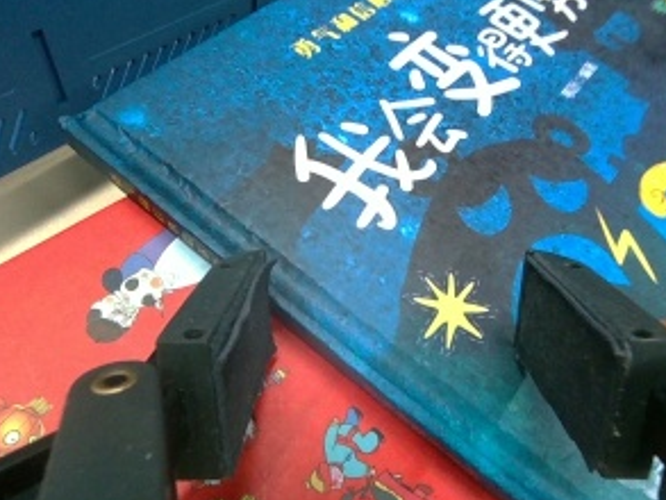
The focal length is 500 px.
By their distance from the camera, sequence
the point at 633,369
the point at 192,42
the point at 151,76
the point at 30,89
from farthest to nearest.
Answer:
the point at 192,42, the point at 30,89, the point at 151,76, the point at 633,369

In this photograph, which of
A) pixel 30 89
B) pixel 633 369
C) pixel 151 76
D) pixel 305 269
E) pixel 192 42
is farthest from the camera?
pixel 192 42

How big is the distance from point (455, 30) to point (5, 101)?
139 mm

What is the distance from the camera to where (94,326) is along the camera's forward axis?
10.8 cm

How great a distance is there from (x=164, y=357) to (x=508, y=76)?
0.14m

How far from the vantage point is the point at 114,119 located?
4.39 inches

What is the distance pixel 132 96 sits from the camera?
0.12 meters

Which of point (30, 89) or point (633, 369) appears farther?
point (30, 89)

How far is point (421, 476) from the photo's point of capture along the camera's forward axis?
10.1 cm

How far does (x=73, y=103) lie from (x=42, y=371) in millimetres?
97

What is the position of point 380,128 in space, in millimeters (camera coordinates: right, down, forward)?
(12, -31, 126)

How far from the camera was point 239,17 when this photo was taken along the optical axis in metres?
0.20

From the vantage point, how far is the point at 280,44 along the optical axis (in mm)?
140

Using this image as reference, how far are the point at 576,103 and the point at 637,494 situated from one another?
0.374ft

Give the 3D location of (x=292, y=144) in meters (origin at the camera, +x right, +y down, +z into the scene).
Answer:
(-0.009, -0.025, 0.116)

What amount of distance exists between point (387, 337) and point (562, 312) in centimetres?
3.6

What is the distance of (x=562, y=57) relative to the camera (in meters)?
0.16

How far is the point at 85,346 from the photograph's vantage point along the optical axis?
0.11 m

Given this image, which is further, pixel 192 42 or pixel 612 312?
pixel 192 42

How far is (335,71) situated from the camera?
137mm

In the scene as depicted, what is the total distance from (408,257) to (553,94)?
89 millimetres

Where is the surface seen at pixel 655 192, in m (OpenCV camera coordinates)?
(0.089, -0.016, 0.133)

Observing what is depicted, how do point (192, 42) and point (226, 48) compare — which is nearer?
point (226, 48)
